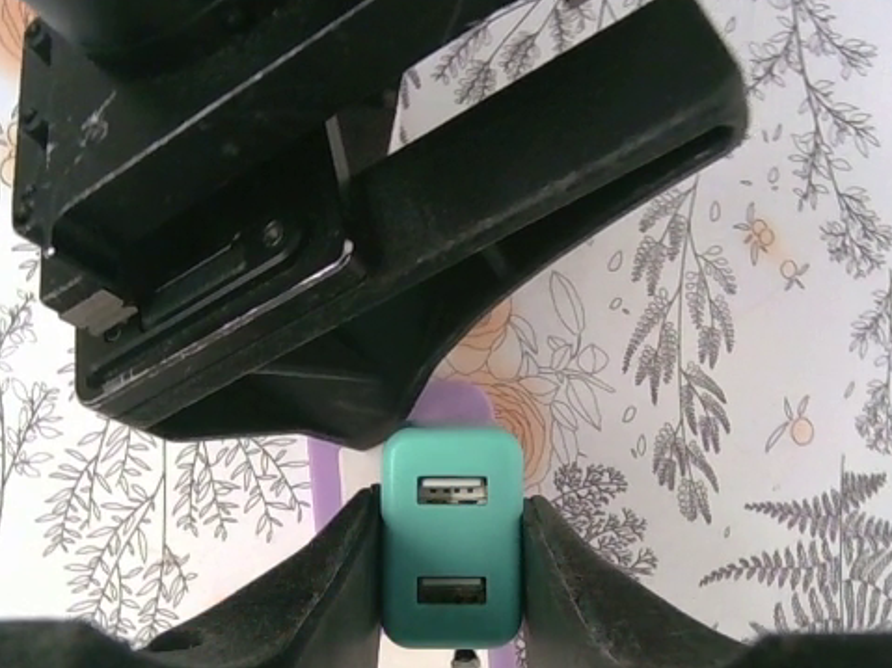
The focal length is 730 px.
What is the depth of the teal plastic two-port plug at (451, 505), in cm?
13.1
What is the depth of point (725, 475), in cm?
23.2
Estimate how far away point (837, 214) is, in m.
0.24
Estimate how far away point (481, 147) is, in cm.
9.7
